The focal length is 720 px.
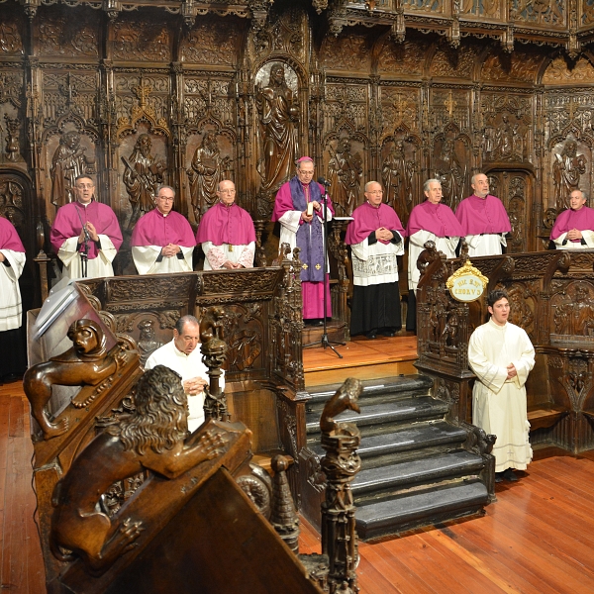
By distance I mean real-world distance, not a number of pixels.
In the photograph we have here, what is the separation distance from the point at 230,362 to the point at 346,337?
265 cm

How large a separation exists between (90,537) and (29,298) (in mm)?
7061

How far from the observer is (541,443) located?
8.20 meters

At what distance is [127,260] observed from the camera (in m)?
9.01

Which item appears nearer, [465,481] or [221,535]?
[221,535]

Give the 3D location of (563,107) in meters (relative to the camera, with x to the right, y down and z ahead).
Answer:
(4.17, -2.96, 11.28)

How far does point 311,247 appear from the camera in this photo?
342 inches

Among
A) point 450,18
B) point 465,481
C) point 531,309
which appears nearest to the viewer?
point 465,481

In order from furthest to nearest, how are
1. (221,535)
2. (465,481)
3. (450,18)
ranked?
(450,18) > (465,481) > (221,535)

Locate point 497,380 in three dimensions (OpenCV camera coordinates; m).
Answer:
(1.92, 0.80, 6.92)

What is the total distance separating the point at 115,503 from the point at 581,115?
999 centimetres

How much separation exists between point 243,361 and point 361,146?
4.60 m

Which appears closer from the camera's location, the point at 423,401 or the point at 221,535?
the point at 221,535

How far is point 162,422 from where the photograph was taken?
2.10 m

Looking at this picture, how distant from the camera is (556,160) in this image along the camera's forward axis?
445 inches

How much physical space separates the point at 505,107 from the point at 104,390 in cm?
946

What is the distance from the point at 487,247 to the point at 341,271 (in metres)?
2.12

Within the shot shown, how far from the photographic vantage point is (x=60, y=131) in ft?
28.6

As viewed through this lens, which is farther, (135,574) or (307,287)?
(307,287)

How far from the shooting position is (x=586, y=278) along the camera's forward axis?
8.16 metres

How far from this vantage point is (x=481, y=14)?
10203 millimetres

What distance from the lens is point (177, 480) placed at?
6.95ft

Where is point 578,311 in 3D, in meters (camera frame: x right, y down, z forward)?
(3.21, 0.16, 8.22)
